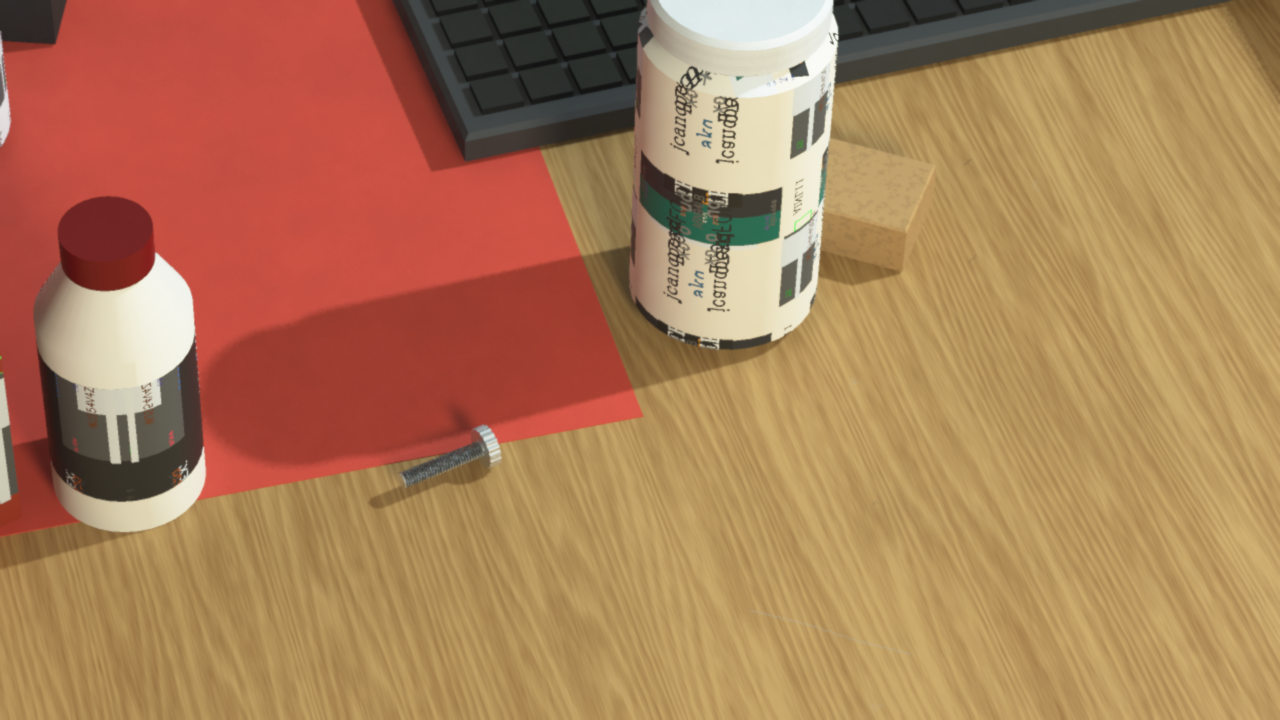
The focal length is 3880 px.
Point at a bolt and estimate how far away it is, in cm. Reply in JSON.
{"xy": [455, 458], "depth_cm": 130.5}
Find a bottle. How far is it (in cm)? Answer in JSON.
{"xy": [119, 372], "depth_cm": 123.6}
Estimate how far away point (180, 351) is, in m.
1.25
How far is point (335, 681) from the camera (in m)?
1.25
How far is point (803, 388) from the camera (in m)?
1.34
